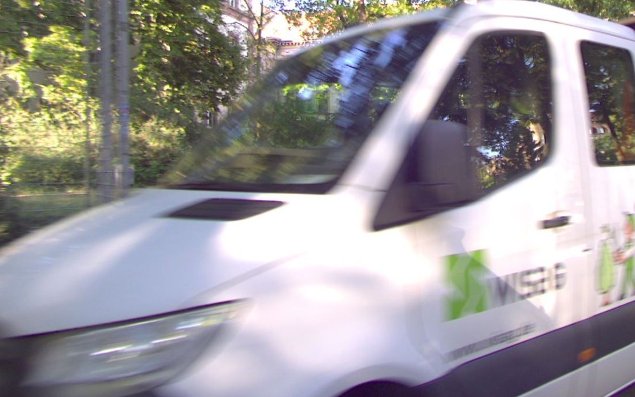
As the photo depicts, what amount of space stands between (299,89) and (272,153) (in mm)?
304

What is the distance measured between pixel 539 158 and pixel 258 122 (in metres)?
1.29

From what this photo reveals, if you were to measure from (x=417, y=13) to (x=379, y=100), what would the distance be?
625mm

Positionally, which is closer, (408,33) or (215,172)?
(408,33)

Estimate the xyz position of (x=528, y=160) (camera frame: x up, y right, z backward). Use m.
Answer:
(0.16, 0.94, -2.46)

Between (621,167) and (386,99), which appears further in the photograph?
(621,167)

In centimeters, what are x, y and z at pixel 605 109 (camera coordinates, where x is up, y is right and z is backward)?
(43, 146, -275)

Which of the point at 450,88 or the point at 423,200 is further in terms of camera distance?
the point at 423,200

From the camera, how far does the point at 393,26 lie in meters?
2.46

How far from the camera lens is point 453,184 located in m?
2.87

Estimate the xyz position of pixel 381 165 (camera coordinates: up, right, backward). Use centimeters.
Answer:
(11, 22, -191)

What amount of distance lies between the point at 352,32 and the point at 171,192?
1.11 m

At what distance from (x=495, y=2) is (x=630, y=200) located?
127cm

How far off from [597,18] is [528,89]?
1.86 ft

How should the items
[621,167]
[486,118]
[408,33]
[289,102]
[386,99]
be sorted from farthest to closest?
[621,167] > [289,102] > [408,33] > [486,118] > [386,99]

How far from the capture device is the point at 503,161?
2.61 m

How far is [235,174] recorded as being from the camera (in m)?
2.39

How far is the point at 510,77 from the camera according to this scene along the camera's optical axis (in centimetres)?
262

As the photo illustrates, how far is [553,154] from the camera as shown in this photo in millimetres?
2545

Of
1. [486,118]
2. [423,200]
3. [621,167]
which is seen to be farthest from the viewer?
[423,200]

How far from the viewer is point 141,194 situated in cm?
263

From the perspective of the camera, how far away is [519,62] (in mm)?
2592

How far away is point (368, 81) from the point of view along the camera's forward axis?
236 centimetres
